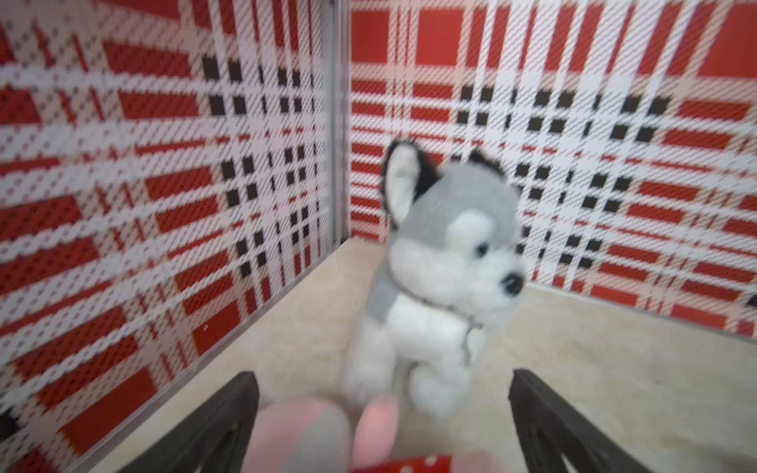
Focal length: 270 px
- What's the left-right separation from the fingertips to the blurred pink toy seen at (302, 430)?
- Left 49 mm.
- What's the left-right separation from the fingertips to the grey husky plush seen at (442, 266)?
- Right 40 mm.
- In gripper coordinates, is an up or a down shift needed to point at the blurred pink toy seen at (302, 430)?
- Down.
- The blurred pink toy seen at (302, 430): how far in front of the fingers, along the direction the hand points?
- 33 mm.
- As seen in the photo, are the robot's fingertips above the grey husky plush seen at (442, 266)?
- No.
